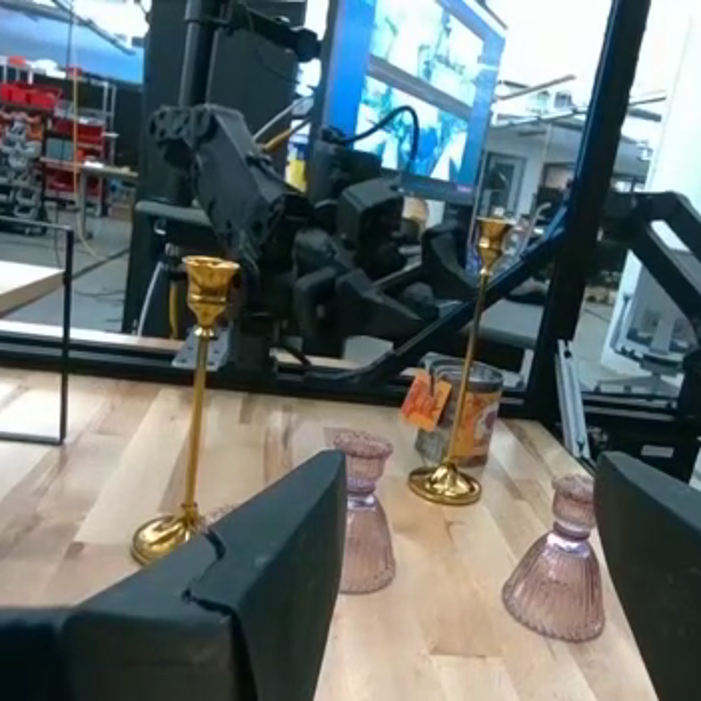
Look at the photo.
Straight-line distance, gripper fingertips to the gold holder at pixel <158, 536>? Roughly is fine.
Around 12 inches
